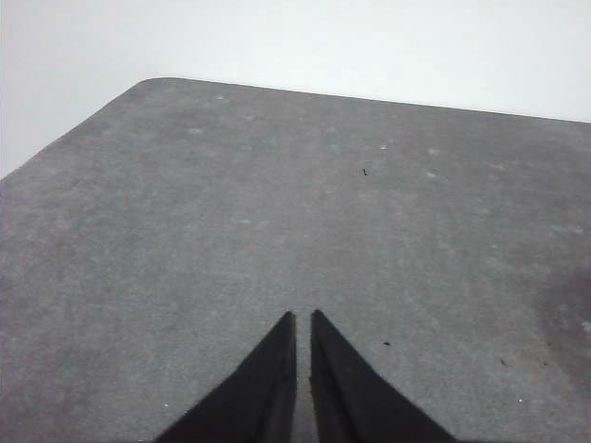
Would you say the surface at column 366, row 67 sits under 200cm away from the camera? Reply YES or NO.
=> YES.
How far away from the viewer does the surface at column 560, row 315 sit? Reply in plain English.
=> 31.1cm, roughly.
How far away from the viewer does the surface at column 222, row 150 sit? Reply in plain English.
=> 51.1cm from the camera.
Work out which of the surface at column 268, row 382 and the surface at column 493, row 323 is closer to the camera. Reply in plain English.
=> I'd say the surface at column 268, row 382.
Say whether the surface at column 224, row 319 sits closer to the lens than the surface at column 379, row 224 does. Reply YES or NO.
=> YES.
